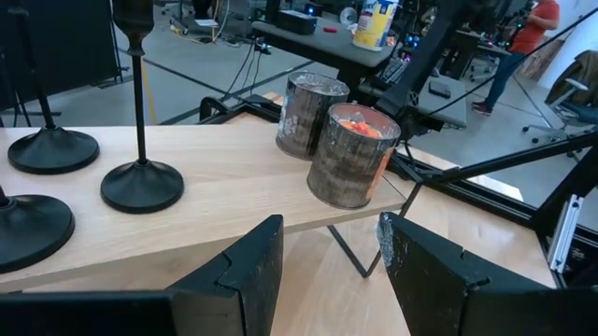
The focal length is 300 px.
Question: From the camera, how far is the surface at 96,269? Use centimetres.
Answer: I'd estimate 21 cm.

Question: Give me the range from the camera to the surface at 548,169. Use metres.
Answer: Approximately 2.90 m.

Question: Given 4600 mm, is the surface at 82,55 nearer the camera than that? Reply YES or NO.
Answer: YES

